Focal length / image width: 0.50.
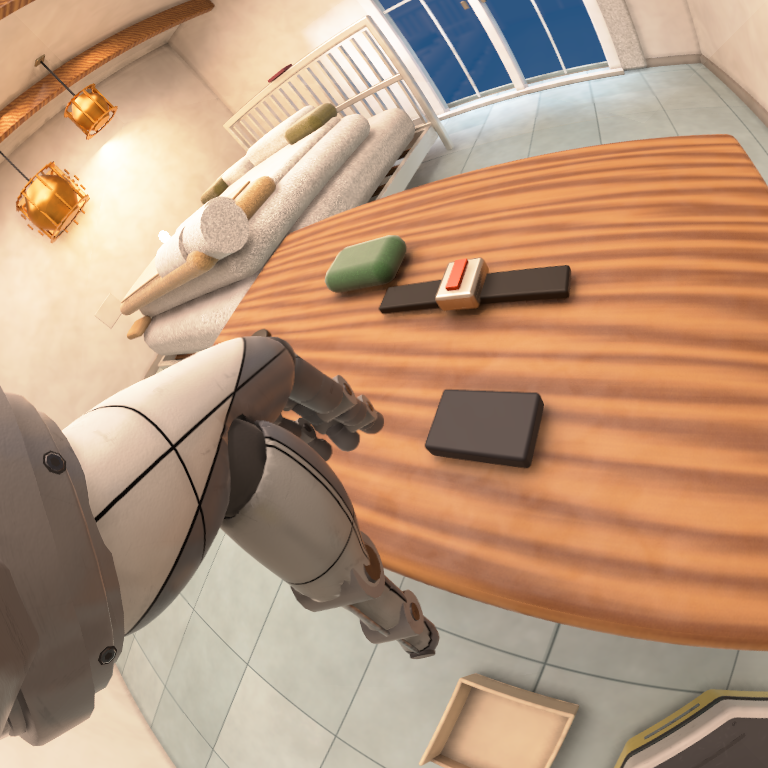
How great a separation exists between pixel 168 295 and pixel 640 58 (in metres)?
4.26

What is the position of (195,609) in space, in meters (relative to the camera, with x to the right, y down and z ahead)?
(-0.911, 1.090, 1.488)

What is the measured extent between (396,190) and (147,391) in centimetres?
248.6

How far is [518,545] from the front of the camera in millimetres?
274

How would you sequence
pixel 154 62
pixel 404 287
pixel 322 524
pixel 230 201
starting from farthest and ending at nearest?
pixel 154 62 > pixel 230 201 > pixel 404 287 > pixel 322 524

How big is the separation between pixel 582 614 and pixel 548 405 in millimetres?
183

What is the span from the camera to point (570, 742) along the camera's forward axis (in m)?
0.57

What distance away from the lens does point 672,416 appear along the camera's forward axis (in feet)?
0.83

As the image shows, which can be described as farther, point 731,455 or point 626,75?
point 626,75

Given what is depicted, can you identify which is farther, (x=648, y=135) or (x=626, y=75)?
(x=626, y=75)

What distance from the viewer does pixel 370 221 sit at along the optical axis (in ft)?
2.47

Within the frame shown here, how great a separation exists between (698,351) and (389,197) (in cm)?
69.5

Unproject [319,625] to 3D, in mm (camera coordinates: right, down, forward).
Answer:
(-224, 837, 1144)

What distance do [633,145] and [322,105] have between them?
2240 mm

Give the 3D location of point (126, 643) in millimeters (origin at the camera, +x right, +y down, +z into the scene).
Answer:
(-1588, 1600, 1618)

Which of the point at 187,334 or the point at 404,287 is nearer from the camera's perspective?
the point at 404,287

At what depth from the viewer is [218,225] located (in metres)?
1.39

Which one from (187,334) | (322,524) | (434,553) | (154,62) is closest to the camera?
(322,524)

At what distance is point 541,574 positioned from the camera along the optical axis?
25.0 cm

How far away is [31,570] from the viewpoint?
0.03 m

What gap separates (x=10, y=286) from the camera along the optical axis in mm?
2381

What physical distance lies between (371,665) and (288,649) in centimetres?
36.4

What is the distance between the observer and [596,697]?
61.5 cm
